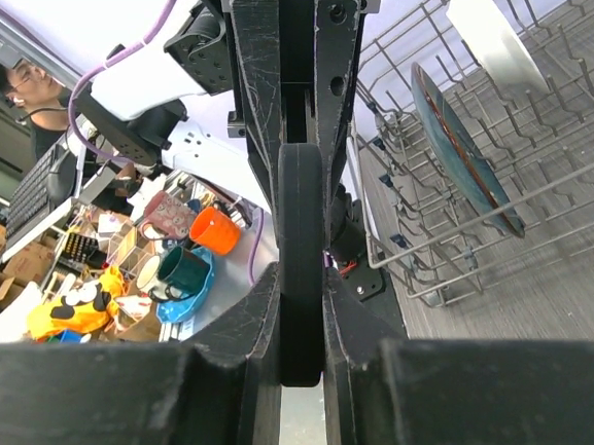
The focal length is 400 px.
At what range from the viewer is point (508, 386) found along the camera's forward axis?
0.031m

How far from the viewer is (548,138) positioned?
1.616 ft

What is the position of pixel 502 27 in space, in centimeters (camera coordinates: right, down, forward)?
(22.2, -21.1, 42.3)

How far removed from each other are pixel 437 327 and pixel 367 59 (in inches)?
18.72

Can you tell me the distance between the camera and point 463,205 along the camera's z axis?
54.1cm

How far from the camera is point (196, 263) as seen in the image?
902mm

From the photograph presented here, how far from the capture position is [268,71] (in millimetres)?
197

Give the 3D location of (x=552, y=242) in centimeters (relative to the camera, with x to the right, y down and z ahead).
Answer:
(28.3, 2.2, 43.4)

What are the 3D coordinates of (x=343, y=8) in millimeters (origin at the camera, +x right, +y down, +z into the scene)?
(22, -100, 186)

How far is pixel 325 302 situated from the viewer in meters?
0.106

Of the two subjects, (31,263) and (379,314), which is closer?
(379,314)

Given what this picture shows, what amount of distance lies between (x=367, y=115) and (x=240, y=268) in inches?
16.23

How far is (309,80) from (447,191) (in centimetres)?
39.6

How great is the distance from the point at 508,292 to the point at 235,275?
55.8 centimetres

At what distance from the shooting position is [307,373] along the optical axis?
0.387ft

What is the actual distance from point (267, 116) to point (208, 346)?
5.84 inches

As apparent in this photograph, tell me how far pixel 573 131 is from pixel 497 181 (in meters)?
0.105

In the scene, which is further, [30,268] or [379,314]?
[30,268]

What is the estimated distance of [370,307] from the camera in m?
0.571

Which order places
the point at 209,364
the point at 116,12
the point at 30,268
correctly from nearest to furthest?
the point at 209,364
the point at 116,12
the point at 30,268

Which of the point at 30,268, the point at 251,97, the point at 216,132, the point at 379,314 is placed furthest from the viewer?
the point at 30,268

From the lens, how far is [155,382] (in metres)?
0.036

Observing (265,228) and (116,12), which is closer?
(116,12)
